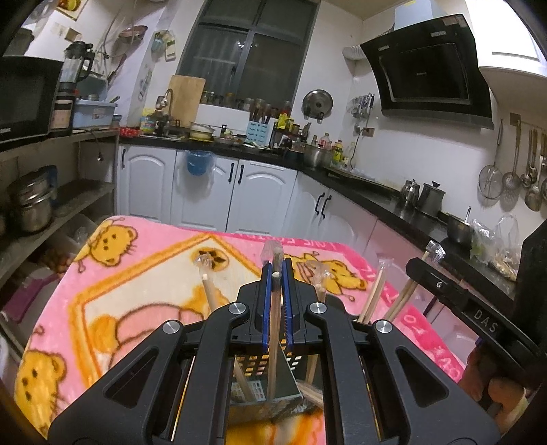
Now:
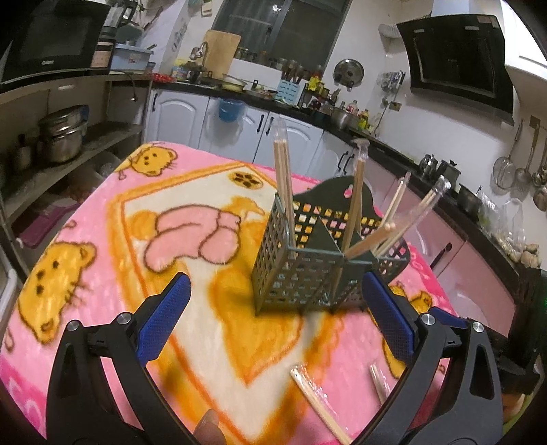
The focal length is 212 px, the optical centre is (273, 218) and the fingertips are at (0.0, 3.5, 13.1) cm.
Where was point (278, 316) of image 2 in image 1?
[247, 428]
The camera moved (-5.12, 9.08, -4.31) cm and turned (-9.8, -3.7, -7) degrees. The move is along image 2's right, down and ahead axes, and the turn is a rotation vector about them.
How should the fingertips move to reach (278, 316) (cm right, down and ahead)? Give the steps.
In image 1: (247, 428)
Lens distortion: too large to triangulate
Depth by eye ≈ 23.4 cm
Right of the camera ≈ 0.6 cm
Down from the camera ≈ 11.7 cm
From the fingertips = (right, down, depth) - fingertips = (0.6, 11.7, 23.4) - (0.0, 3.5, 13.1) = (0.6, 8.2, 10.3) cm
Is that point where the fingertips would close? no
